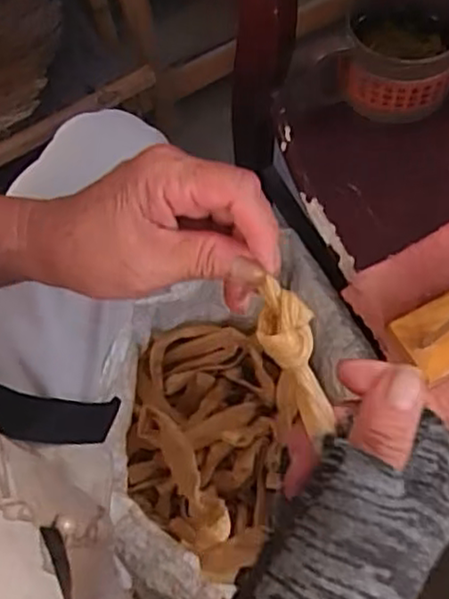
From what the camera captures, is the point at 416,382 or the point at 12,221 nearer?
the point at 416,382

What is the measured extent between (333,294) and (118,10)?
493mm

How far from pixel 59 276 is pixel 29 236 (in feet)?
0.080

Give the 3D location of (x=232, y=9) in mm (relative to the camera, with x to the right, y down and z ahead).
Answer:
(15, -542, 1203)

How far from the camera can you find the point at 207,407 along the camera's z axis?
70.4 cm

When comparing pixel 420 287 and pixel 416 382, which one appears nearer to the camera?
pixel 416 382

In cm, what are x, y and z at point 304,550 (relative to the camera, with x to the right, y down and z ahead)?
(2.7, 8.4, 25.1)

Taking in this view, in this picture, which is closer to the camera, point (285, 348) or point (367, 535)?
point (367, 535)

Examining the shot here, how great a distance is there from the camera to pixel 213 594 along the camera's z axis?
1.718 ft

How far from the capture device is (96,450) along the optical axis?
541 millimetres

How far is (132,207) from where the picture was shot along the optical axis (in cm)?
30.1

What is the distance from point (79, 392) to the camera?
1.804 ft

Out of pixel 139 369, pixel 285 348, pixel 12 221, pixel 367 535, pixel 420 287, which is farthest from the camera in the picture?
pixel 139 369

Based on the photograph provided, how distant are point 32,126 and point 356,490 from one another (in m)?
0.592

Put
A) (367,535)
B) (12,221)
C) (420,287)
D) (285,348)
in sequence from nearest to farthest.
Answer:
(367,535) < (285,348) < (12,221) < (420,287)

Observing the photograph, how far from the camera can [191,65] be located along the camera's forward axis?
938mm

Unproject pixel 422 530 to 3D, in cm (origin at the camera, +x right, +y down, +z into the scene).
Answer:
(7.0, 8.1, 26.2)

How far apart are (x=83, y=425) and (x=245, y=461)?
0.626 feet

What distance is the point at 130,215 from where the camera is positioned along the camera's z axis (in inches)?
11.83

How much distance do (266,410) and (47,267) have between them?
0.429 m

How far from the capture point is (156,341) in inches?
27.95

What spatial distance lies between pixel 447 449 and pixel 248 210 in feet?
0.409

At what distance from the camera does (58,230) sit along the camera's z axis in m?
0.311
